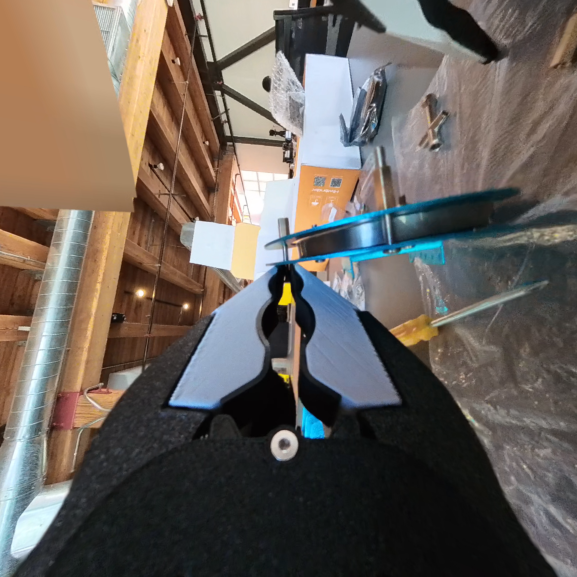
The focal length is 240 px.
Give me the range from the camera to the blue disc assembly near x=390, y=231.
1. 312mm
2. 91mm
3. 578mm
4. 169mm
2. 91mm
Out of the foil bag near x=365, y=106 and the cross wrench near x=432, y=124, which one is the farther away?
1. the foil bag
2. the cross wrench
1. the foil bag
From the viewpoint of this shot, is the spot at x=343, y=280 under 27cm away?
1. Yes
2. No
2. No
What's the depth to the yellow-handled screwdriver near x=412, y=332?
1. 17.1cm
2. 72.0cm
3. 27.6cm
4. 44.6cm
1. 17.1cm
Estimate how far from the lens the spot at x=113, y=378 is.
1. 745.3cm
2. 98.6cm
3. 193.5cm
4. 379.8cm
4. 379.8cm
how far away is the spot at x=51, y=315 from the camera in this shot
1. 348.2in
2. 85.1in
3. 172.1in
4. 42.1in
2. 85.1in
